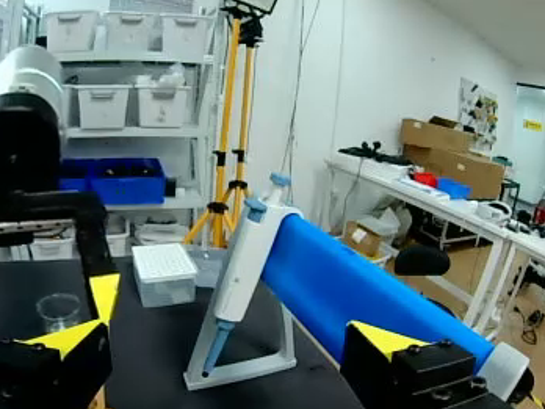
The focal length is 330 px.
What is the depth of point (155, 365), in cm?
43.6
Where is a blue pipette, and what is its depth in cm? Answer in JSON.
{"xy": [241, 270], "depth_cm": 29.0}
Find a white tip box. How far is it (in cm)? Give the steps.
Position in the image: (163, 271)
Edges: (135, 278), (196, 270)
Apparent size = √((196 - 135)² + (278 - 270)²) = 62 px
True size ≈ 11.0 cm
Distance = focal length · true size / apparent size = 330 · 11.0 / 62 = 58.5 cm
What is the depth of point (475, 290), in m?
2.06
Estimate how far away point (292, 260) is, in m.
0.27
